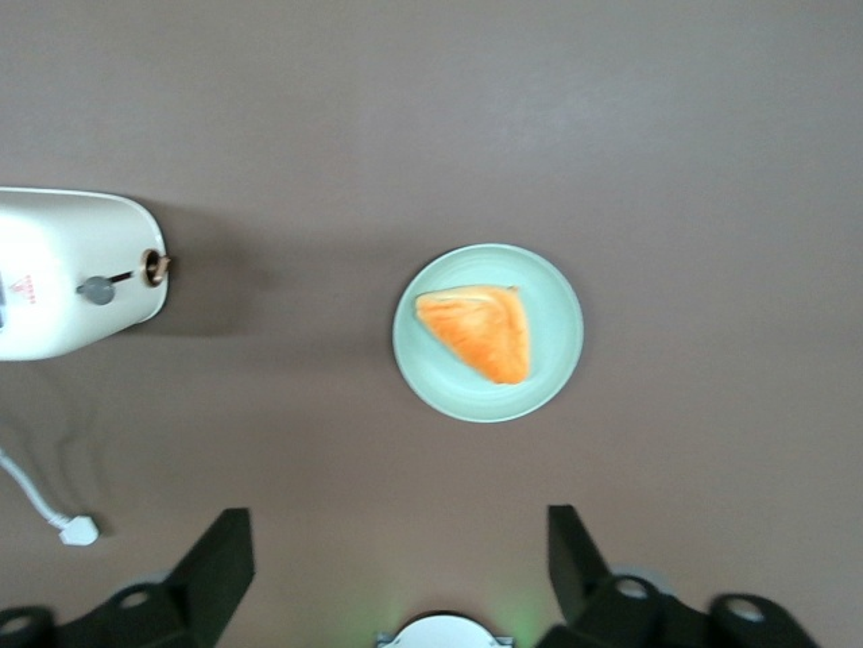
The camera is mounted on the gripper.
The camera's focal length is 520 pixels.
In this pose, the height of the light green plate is 1.7 cm.
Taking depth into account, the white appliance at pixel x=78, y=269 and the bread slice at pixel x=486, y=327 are 36.3 cm apart.
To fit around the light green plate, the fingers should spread 20.4 cm.
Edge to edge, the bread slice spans 10.0 cm.
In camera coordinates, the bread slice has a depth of 52.9 cm.
